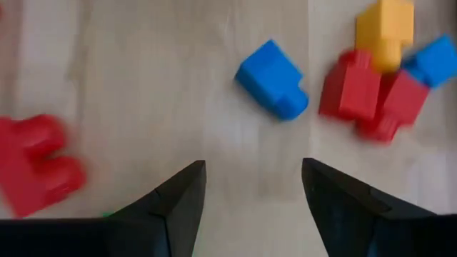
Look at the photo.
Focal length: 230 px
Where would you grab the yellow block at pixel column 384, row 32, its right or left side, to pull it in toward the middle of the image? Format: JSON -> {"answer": "left"}
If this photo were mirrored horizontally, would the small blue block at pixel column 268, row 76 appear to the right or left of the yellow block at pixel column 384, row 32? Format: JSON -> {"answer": "right"}
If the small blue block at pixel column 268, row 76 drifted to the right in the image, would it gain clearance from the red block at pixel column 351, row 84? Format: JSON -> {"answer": "no"}
